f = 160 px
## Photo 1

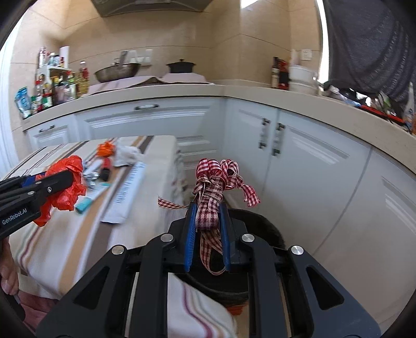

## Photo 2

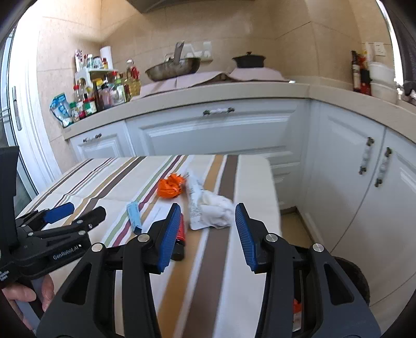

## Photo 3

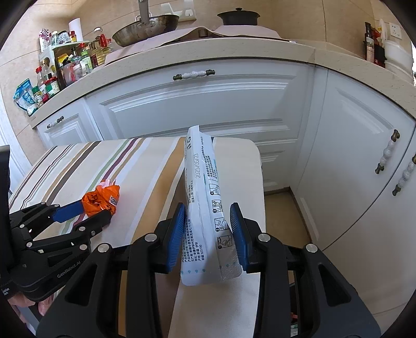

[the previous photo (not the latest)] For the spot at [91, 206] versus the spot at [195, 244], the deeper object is the spot at [91, 206].
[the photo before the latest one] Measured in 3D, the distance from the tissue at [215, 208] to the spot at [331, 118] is 56.4 cm.
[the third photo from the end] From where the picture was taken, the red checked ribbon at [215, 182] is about 12.8 cm away.
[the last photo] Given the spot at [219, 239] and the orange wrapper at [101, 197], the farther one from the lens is the orange wrapper at [101, 197].
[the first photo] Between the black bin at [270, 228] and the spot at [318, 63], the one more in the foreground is the black bin at [270, 228].
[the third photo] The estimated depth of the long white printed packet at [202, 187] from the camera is 11.4 cm.
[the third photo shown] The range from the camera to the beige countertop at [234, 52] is 35.2 cm.
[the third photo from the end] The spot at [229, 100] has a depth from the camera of 77.8 cm.
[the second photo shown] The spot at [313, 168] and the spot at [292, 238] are 40.8 cm apart.
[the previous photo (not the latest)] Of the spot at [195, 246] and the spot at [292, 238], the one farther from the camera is the spot at [292, 238].
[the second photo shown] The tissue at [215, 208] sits 20.1 cm from the camera.
